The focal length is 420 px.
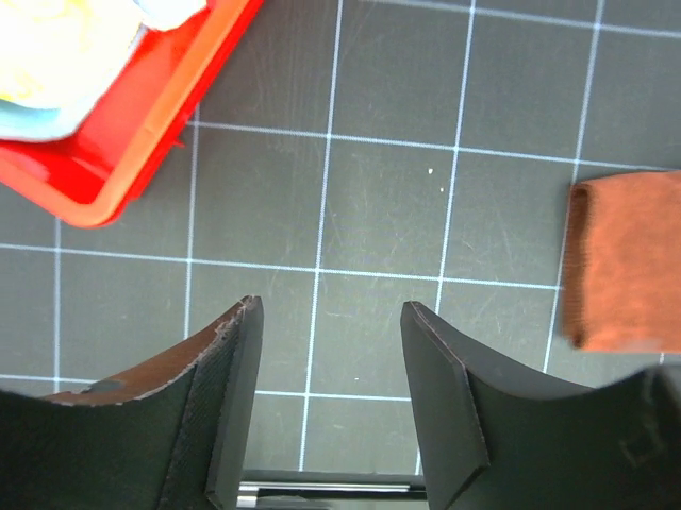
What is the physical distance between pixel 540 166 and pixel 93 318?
1.282 ft

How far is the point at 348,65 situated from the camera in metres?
0.328

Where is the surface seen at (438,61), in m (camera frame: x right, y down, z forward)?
(0.078, -0.157, 0.332)

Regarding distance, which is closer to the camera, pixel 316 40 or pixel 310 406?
pixel 316 40

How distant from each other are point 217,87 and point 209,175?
69mm

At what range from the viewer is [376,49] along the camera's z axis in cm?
32.8

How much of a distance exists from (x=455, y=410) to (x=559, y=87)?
1.131 ft

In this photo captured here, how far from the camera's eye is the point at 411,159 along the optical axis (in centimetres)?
34.0

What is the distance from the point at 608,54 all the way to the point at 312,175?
262 millimetres

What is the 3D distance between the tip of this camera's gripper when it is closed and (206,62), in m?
0.183

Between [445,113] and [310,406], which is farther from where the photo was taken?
[310,406]

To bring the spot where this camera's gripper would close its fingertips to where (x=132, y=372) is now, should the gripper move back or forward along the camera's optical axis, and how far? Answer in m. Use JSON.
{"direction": "back", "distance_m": 0.067}

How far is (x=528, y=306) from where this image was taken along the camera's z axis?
1.186 ft

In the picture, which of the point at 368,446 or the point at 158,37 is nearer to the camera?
the point at 158,37

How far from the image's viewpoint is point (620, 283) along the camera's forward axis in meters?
0.346

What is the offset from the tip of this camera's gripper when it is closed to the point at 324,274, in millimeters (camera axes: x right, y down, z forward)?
(-11, -4, 198)

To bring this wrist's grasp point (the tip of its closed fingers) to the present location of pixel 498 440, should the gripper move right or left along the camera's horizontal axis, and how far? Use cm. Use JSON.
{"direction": "right", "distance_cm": 2.7}

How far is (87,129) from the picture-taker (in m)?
0.319

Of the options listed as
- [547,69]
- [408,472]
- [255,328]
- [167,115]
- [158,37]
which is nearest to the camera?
[255,328]

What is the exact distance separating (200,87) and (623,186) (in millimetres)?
344

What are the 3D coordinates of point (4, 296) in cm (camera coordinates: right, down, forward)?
(-27.2, 3.2, 33.4)

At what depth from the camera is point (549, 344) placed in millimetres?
367

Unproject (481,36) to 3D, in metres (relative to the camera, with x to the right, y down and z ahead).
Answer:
(0.112, -0.177, 0.331)

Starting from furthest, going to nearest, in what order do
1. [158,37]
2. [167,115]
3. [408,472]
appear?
[408,472]
[158,37]
[167,115]

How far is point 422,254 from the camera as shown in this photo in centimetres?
35.0

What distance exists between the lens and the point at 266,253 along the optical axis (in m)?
0.342

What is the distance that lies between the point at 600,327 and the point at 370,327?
19.4cm
